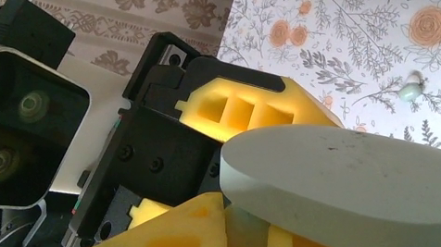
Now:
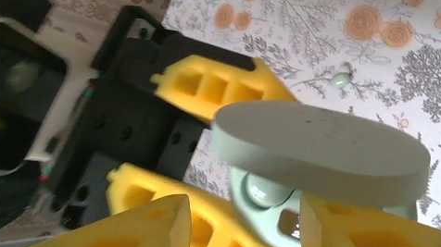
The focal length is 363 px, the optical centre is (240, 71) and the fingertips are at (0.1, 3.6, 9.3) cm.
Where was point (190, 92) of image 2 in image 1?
[215, 118]
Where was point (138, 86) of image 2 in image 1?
[163, 114]
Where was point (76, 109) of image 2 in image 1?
[107, 141]
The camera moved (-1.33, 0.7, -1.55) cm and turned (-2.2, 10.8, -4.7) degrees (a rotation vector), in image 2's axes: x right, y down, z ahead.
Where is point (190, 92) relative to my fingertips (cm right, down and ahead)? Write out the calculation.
In image 1: (215, 118)
Lens distortion: small
Without the rotation = (215, 118) rotated by (2.2, -10.8, 4.7) degrees = (141, 100)
Parallax in x = 141 - 190 = -49 px
Pixels from centre = 141 - 240 = -99 px
Depth = (focal length × move right - pixels from centre × move ahead) / parallax = (363 × (-1.33) - (-99) × (-1.55)) / (-49) = (-482.79 - 153.45) / (-49) = -636.24 / (-49) = 13.0 cm
Right of the camera = (x - centre x) × depth / focal length = (190 - 240) × 13.0 / 363 = -1.8 cm
Down from the camera = (y - centre y) × depth / focal length = (92 - 71) × 13.0 / 363 = 0.8 cm
Offset = (right, down, depth) - fingertips = (-1.8, 0.8, 13.0) - (0.1, 3.6, 9.3) = (-1.9, -2.8, 3.7) cm
Between the fingers? no
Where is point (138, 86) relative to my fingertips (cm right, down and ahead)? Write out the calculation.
In image 1: (163, 114)
Lens distortion: small
Without the rotation = (163, 114) rotated by (2.2, -10.8, 4.7) degrees = (85, 92)
Parallax in x = 85 - 138 = -53 px
Pixels from centre = 85 - 240 = -155 px
Depth = (focal length × move right - pixels from centre × move ahead) / parallax = (363 × (-1.33) - (-155) × (-1.55)) / (-53) = (-482.79 - 240.25) / (-53) = -723.04 / (-53) = 13.6 cm
Right of the camera = (x - centre x) × depth / focal length = (138 - 240) × 13.6 / 363 = -3.8 cm
Down from the camera = (y - centre y) × depth / focal length = (86 - 71) × 13.6 / 363 = 0.6 cm
Offset = (right, down, depth) - fingertips = (-3.8, 0.6, 13.6) - (0.1, 3.6, 9.3) = (-3.9, -3.0, 4.3) cm
Between the fingers? no
